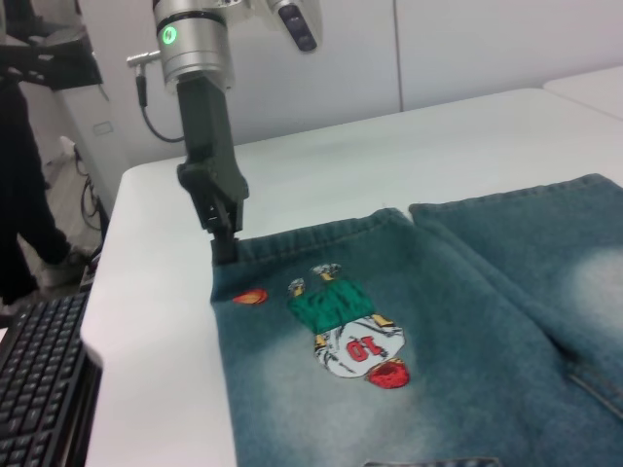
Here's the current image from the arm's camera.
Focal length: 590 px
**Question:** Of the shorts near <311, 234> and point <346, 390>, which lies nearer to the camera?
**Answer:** Point <346, 390>.

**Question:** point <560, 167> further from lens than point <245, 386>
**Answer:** Yes.

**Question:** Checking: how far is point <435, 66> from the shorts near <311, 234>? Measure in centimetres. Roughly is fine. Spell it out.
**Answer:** Forty centimetres.

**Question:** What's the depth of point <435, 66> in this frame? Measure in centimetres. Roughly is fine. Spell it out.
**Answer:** Eighty-two centimetres.

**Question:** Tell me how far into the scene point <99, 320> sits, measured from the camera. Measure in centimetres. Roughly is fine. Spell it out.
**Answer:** Forty-eight centimetres.

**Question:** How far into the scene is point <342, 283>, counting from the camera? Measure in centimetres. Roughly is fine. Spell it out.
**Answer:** Forty-seven centimetres.

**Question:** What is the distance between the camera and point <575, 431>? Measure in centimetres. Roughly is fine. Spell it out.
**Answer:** Twenty-nine centimetres.

